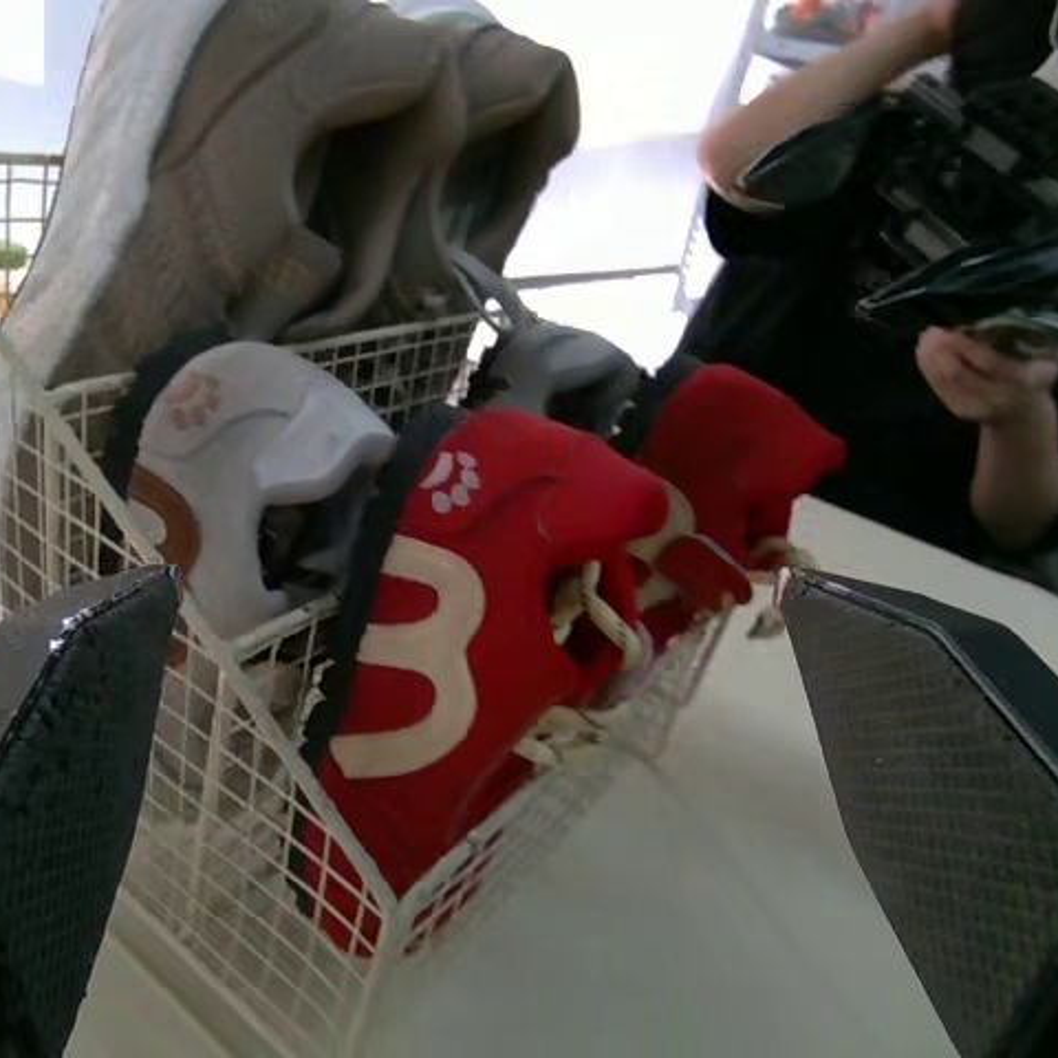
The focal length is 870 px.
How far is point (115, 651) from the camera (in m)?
0.081
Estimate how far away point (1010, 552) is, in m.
0.850
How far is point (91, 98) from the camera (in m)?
0.263
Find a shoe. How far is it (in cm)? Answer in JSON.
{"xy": [497, 505], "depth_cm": 21.4}
